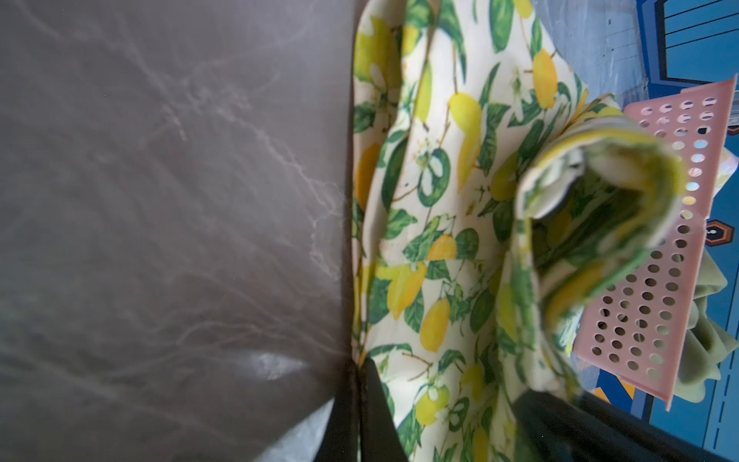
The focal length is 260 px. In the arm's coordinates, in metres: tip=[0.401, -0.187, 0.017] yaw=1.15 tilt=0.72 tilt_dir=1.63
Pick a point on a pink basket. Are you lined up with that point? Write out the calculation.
Pink basket: pixel (647, 305)
Spot straight below the gripper: (349, 368)
Gap right in the picture ~ 0.362 m
Gap up in the picture ~ -0.058 m (as if seen from straight overhead; perspective puts the point's pixel above the landing spot)
Picture right, in the arm's axes = (cos(yaw), sin(yaw)) = (cos(1.15), sin(1.15)) = (0.408, 0.913)
Picture up, in the arm's axes = (-sin(yaw), cos(yaw)) = (-0.913, 0.408)
Move = gap right * picture right + gap up * picture up = 0.362 * (0.408, 0.913) + (-0.058) * (-0.913, 0.408) = (0.201, 0.307) m
Target = tip + move = (0.401, -0.187) + (0.201, 0.307) = (0.602, 0.120) m
Length of the move = sqrt(0.201**2 + 0.307**2) = 0.367 m
Lined up (within 0.02 m)? 0.367 >= 0.02, so no
